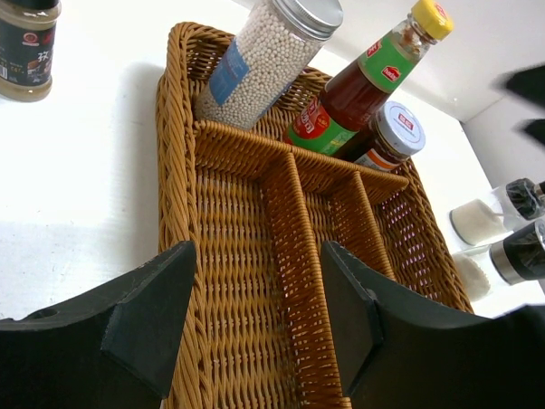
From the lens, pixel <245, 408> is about 9.3 inches away.
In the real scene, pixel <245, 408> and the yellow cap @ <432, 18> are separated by 11.9 inches, point to point.
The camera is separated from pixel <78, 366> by 2.4 inches.
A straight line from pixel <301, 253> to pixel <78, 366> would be 8.9 inches long.
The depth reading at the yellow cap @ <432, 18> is 10.0 inches.
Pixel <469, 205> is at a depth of 21.1 inches.
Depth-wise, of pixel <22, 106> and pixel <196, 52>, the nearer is pixel <22, 106>.
